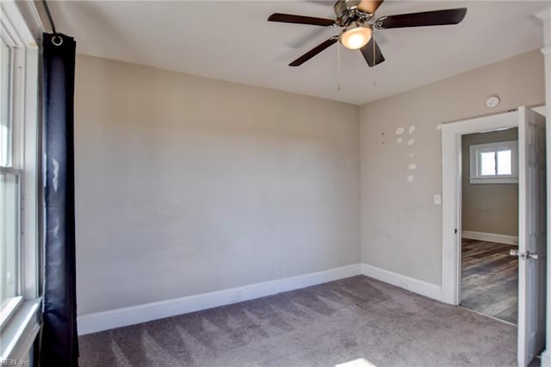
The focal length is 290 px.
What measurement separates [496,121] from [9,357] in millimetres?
3994

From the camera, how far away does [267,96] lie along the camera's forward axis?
3615mm

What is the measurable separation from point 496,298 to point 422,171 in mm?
1715

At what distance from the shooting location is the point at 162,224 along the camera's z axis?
2.98 meters

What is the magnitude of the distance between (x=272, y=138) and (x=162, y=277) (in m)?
2.05

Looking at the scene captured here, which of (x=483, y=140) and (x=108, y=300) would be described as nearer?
(x=108, y=300)

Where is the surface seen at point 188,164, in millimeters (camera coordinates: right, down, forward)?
(-956, -212, 3125)

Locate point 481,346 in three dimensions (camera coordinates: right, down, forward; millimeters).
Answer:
(1742, 1378, 2414)

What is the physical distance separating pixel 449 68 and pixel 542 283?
2.17 metres

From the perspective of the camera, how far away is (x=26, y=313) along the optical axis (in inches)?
61.1

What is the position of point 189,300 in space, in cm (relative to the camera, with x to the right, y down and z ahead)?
(-93, 127, 310)

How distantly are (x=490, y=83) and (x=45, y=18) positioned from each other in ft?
12.9

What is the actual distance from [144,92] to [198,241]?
1.66 meters

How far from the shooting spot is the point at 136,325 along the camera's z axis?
2.80 metres

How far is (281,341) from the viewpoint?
99.2 inches

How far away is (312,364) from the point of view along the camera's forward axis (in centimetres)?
220

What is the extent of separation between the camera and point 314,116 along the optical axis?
3.99m

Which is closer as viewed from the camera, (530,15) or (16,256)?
(16,256)

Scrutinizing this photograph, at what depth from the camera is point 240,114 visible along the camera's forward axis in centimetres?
344

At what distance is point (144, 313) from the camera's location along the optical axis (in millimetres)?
2867

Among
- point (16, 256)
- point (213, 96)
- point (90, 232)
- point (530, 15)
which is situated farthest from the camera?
point (213, 96)

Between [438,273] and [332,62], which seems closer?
[332,62]

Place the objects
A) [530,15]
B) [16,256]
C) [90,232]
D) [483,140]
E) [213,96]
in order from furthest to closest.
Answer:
[483,140] > [213,96] > [90,232] > [530,15] > [16,256]
